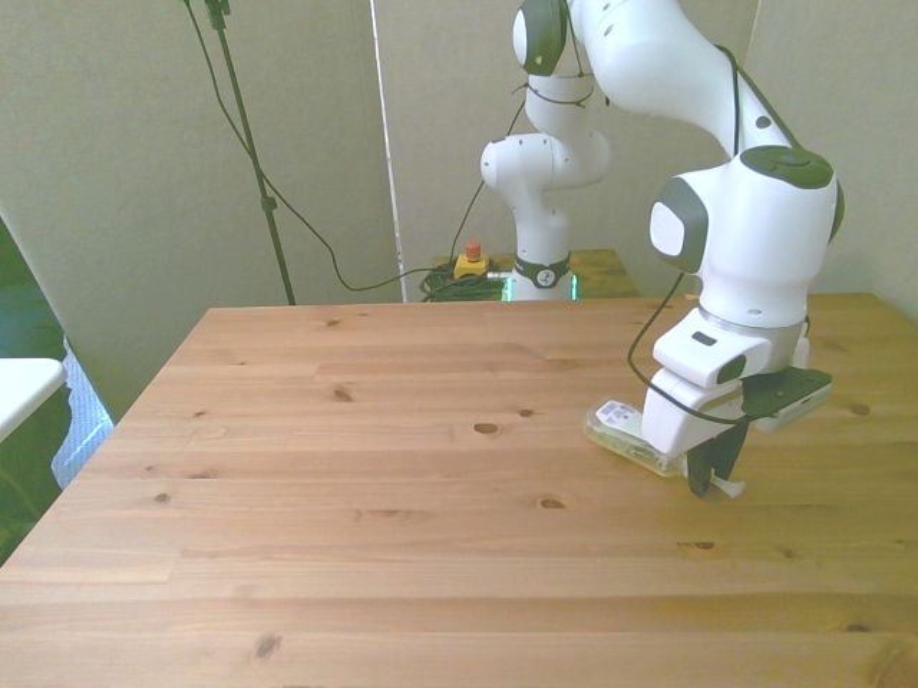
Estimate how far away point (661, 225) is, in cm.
53.7
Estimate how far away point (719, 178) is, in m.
0.475
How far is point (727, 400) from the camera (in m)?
0.519
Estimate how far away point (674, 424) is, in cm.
48.9
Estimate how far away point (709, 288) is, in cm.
49.5
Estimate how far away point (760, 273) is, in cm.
44.6
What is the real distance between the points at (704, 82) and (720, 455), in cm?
39.6
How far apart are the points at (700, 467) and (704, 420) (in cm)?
8.7
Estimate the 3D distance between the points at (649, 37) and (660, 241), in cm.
22.8
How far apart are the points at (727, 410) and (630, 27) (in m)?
0.412
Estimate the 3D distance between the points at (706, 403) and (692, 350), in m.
0.059
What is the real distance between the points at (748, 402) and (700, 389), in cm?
9.6
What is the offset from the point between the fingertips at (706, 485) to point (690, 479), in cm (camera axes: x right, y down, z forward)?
-2.1, -0.9, -1.0
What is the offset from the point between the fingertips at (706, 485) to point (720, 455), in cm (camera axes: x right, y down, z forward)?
0.9, -3.6, -1.5
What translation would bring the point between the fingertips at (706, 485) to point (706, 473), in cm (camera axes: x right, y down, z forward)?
-1.5, -2.1, -3.5
